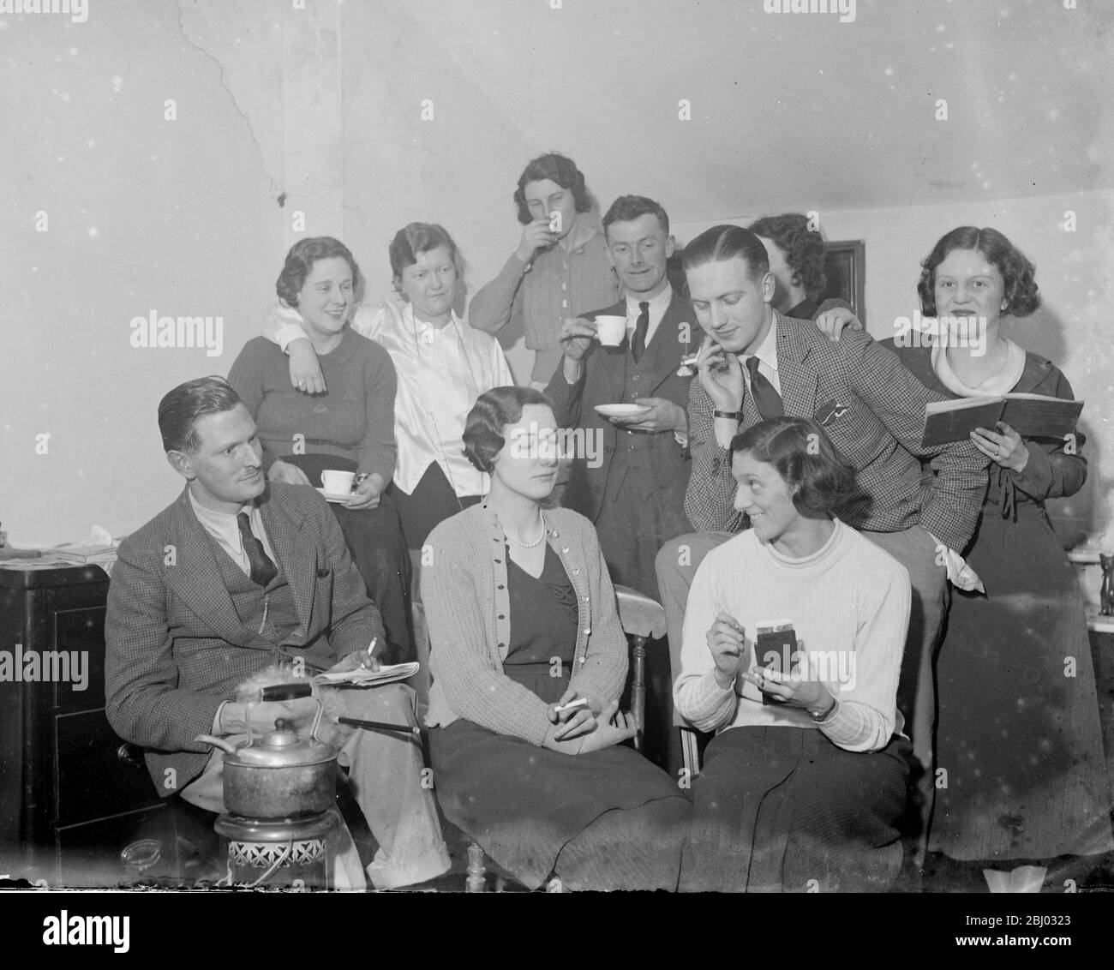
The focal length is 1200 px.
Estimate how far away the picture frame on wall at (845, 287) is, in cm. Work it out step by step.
Opposite edges: (862, 240), (863, 325)
Real size ≈ 24.9 cm
Apparent size = √((863 − 862)² + (325 − 240)²) = 85 px
Distance from the camera = focal length × real size / apparent size = 1200 × 24.9 / 85 = 351.5 cm
